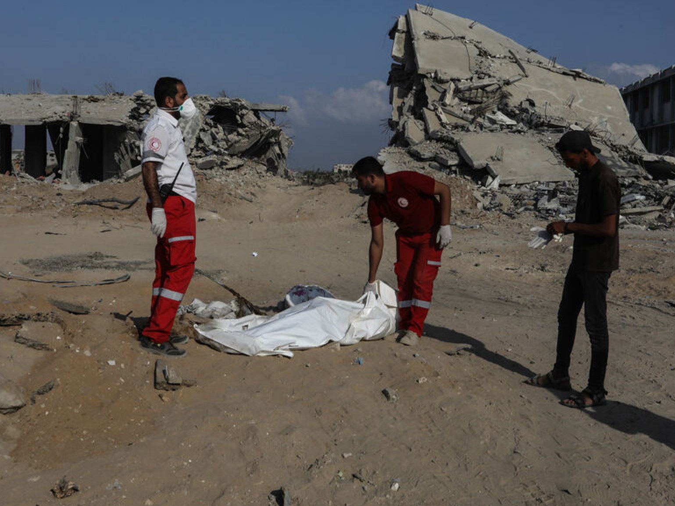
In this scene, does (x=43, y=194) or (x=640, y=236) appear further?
(x=43, y=194)

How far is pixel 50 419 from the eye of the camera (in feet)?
12.0

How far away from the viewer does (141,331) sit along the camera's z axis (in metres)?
4.74

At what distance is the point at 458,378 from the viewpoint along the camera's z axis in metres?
4.33

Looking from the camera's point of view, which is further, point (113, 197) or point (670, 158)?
point (670, 158)

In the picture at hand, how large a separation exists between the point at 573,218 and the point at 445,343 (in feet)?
33.2

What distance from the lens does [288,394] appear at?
13.3ft

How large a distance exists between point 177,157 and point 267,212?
11168 millimetres

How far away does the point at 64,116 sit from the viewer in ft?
60.4

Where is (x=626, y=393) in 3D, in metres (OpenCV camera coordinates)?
(1.83, 0.89, 4.36)

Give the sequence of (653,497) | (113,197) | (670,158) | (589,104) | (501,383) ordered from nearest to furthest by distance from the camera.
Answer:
(653,497) < (501,383) < (113,197) < (670,158) < (589,104)

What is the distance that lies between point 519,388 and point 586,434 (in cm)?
67

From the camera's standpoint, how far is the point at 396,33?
74.5ft

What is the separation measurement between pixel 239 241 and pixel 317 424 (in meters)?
8.43

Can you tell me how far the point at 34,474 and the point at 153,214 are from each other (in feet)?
5.76

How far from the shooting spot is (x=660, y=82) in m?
33.4

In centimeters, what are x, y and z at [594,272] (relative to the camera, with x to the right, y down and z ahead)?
(153, 11, 408)

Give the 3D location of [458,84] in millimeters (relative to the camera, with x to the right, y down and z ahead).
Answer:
(3560, -4929, 20113)

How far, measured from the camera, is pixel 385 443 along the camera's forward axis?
355cm

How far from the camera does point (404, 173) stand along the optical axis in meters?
5.01

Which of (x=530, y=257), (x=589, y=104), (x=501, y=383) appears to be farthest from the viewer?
(x=589, y=104)

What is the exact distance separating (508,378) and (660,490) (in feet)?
4.87

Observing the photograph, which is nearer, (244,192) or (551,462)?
(551,462)
